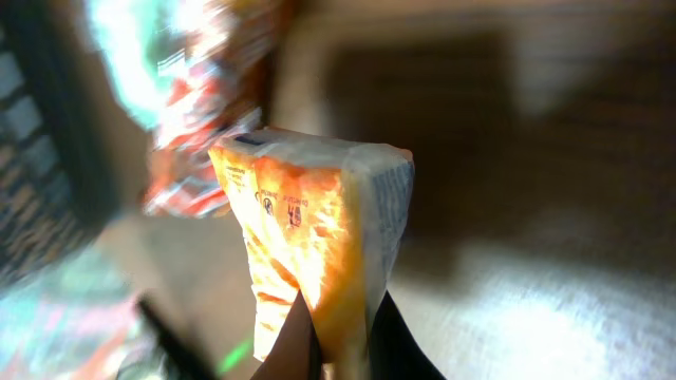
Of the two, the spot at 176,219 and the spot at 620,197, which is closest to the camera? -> The spot at 620,197
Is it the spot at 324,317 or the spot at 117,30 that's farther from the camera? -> The spot at 117,30
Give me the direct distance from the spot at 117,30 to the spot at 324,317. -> ~11.5 centimetres
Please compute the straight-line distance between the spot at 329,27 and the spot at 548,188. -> ~7.2 centimetres
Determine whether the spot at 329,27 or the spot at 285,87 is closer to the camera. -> The spot at 329,27
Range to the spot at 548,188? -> ~7.4 centimetres
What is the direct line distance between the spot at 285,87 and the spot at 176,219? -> ~19.5 centimetres
